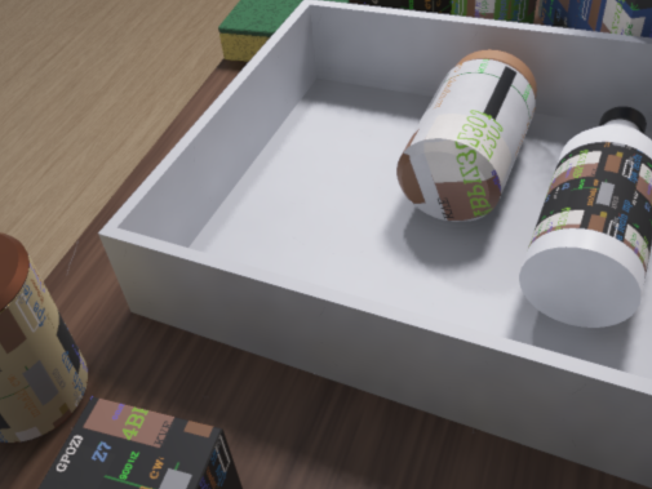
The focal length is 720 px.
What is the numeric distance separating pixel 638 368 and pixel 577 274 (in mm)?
64

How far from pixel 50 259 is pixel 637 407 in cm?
175.2

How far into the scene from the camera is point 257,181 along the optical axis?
1.846 feet

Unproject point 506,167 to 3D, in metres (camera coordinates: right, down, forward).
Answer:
(0.118, -0.051, 0.484)

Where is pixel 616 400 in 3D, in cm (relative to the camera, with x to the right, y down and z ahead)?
(13.2, 7.1, 34.0)

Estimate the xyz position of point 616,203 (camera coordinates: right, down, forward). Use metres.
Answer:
(0.164, -0.023, 0.424)

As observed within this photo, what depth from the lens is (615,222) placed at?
0.414 m

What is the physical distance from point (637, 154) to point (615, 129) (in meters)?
0.024

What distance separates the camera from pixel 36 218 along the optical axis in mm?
1981

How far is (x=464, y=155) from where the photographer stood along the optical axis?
0.464 metres

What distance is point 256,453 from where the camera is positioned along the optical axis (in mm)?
402

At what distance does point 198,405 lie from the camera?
1.397 ft

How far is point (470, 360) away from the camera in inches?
14.33

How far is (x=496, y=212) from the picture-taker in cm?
51.8

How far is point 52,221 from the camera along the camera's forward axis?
1.968 metres
